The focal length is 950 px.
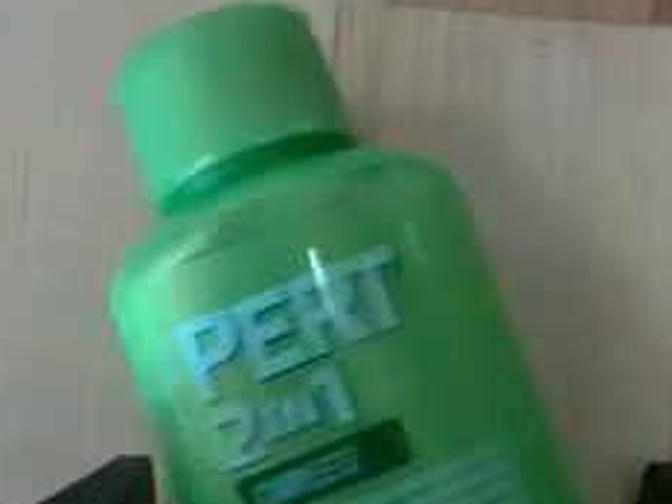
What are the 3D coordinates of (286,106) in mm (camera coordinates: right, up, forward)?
(-5, 13, 89)

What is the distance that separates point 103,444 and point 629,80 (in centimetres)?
7.0

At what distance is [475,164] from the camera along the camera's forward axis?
0.345 feet

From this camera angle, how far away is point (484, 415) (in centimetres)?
8.0

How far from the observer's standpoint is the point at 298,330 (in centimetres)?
7.9

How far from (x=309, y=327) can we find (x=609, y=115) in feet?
0.153

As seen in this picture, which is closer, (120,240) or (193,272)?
(193,272)

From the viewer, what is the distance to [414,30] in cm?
10.8

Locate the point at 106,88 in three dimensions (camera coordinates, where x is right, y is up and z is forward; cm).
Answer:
(-2.6, 1.8, 10.7)

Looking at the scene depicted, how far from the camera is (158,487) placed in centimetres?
10.0

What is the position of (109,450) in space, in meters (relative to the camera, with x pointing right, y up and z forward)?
(-0.025, -0.022, 0.101)

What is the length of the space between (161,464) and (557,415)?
43 millimetres

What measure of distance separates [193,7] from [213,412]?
0.165 ft

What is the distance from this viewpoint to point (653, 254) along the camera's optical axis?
4.06 inches

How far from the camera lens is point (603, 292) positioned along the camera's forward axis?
10.3 cm

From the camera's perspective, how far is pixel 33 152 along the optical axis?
10.6cm

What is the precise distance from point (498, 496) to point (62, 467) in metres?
0.049

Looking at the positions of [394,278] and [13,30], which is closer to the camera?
[394,278]

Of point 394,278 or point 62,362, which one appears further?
point 62,362

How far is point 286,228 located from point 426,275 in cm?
1.3

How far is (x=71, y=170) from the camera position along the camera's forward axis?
0.106 meters
